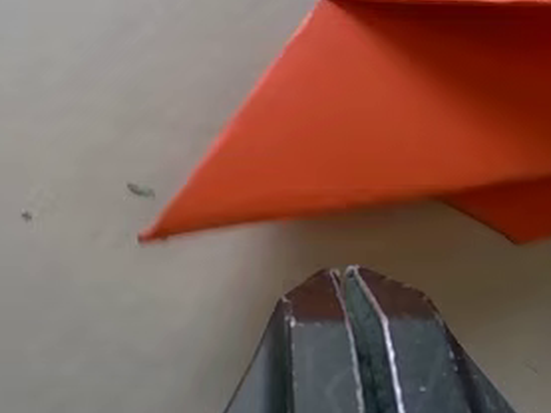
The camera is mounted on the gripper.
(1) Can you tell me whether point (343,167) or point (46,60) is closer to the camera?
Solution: That would be point (343,167).
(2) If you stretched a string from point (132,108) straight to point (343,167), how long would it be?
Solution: Just about 4.7 centimeters.
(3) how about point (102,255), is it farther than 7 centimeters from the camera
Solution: yes
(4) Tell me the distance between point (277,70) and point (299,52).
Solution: approx 0.6 centimeters
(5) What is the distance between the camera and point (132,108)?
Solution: Depth: 14.6 centimeters.
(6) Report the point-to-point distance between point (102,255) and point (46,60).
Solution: My estimate is 4.3 centimeters.
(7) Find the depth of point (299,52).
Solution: I'd estimate 13.2 centimeters.
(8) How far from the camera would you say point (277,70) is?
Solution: About 12.9 centimeters from the camera.
